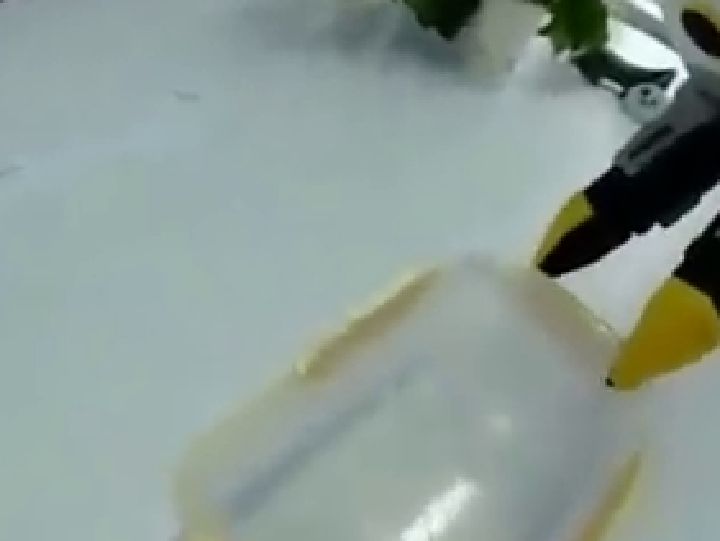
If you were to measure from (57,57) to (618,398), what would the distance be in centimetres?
60.7

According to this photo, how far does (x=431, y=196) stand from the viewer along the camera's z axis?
0.396 meters

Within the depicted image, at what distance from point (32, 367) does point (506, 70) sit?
599 millimetres

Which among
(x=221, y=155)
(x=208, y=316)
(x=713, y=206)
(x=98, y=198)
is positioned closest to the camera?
(x=208, y=316)

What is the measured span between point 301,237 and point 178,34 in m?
0.393

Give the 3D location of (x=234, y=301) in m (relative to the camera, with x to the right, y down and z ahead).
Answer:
(-0.066, 0.015, 0.282)

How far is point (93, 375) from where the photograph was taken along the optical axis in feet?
0.759

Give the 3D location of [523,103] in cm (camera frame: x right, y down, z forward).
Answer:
(18.9, -20.1, 59.8)

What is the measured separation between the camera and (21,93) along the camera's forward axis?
0.430 m

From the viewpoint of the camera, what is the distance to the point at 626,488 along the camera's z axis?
0.806 ft

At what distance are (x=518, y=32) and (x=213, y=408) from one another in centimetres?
55.5

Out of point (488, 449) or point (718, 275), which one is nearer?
point (718, 275)

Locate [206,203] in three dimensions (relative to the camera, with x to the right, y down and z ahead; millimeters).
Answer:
(-97, -45, 339)

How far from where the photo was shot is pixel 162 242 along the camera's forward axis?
0.306 m

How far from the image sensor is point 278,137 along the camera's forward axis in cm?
41.6

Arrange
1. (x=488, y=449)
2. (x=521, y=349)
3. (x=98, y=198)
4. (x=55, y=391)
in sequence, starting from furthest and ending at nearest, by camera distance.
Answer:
(x=98, y=198)
(x=521, y=349)
(x=488, y=449)
(x=55, y=391)

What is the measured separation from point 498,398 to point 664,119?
0.167 metres

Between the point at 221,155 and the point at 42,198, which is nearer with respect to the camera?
the point at 42,198

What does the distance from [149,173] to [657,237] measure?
0.426m

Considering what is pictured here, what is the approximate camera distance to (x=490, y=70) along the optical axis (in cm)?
62.3

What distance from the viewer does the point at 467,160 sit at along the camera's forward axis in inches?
17.81

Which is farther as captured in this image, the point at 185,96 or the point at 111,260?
the point at 185,96

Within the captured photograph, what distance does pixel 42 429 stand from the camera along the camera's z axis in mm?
205
